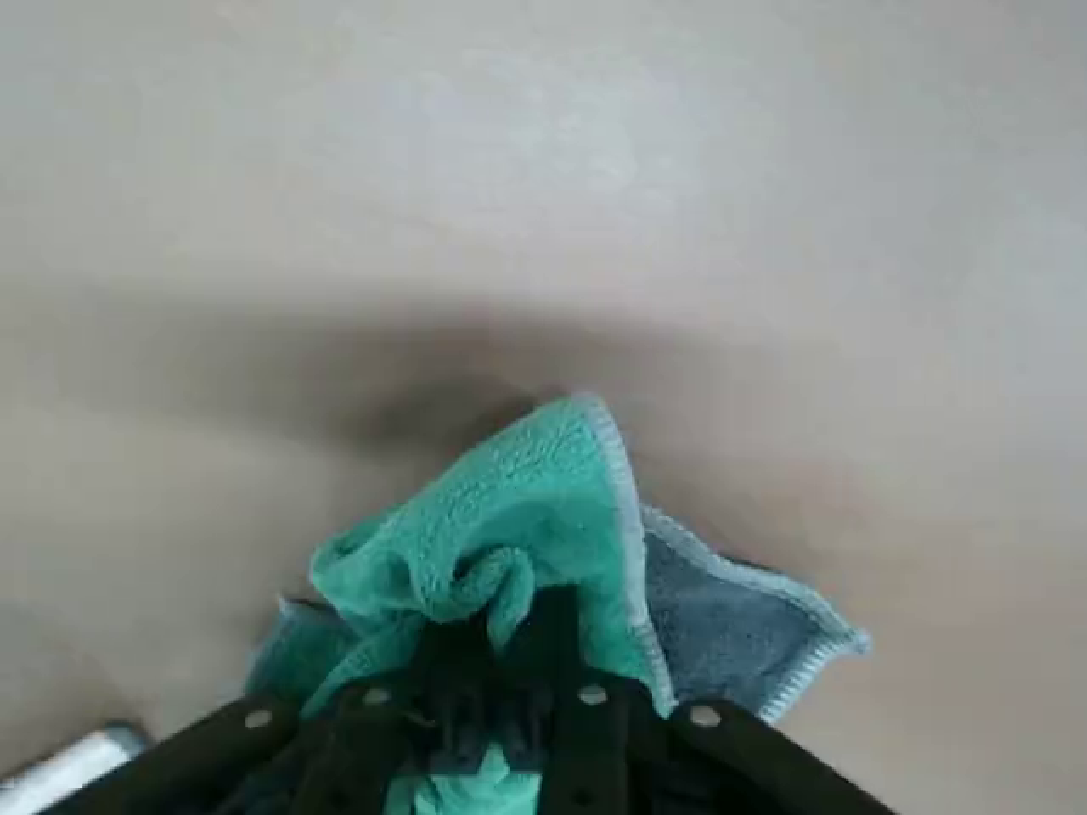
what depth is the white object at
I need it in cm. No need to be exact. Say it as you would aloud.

Sixteen centimetres

